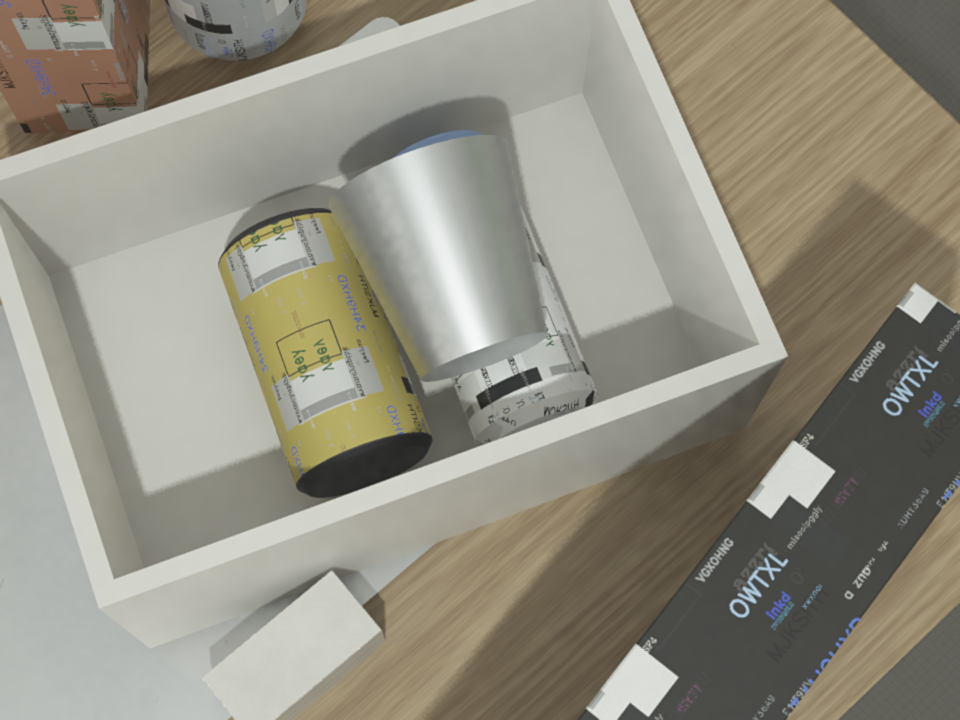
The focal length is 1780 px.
End to end, the cup spans about 10.3 cm.
Side to side, the width of the cup is about 7.0 cm.
